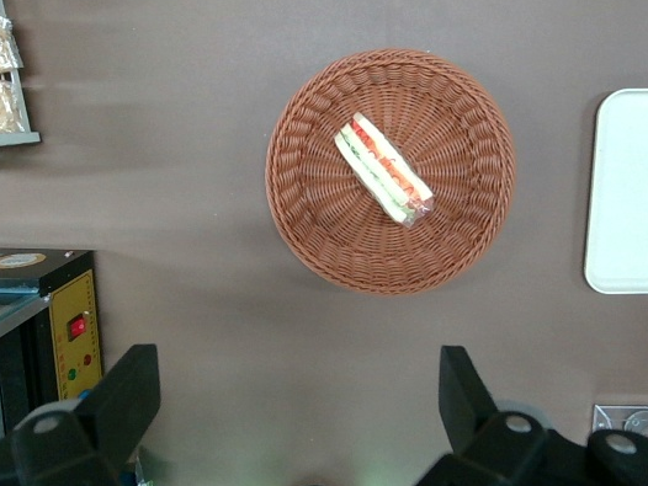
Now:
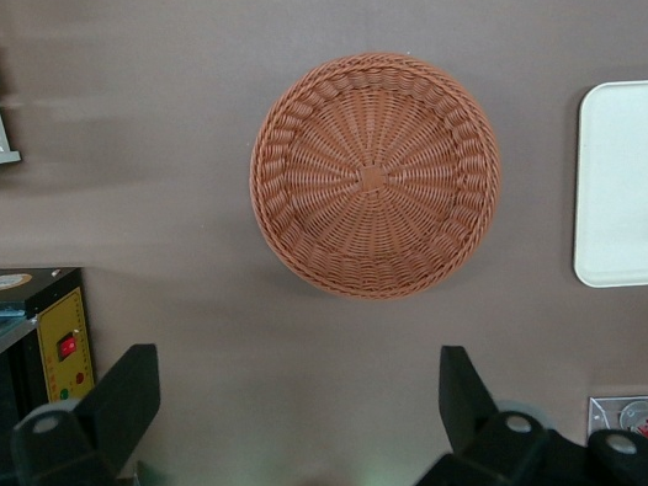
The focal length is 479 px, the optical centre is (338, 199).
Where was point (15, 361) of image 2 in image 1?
[26, 337]
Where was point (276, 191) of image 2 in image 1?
[291, 182]
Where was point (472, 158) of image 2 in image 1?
[487, 158]
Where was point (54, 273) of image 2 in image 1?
[67, 255]
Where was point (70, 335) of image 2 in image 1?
[81, 316]
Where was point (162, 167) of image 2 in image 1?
[178, 154]
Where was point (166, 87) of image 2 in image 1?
[187, 75]
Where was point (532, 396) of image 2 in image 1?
[537, 401]
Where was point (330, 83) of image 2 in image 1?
[350, 77]
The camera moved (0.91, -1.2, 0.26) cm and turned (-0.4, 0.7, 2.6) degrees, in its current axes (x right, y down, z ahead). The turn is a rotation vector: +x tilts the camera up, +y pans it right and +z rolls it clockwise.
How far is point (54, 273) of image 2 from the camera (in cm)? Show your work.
In image 1: (67, 255)
Lens distortion: small
Without the rotation = (67, 255) rotated by (0.4, -0.7, -2.6) degrees = (62, 264)
Shift in y = 264 - 273 = -9 px, too small to triangulate
Depth by eye ~ 61.5 cm
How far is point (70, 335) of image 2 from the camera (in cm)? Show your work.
In image 1: (81, 316)
Lens distortion: small
Without the rotation = (81, 316) rotated by (0.4, -0.7, -2.6) degrees = (79, 325)
Shift in y = 325 - 335 = -10 px
Pixels from centre = 325 - 199 = 126 px
Depth = (focal length * move down - pixels from centre * move ahead) / shift = (479 * (-1.2) - 126 * 0.26) / (-10) = (-574.8 - 32.76) / (-10) = -607.56 / (-10) = 60.8 cm
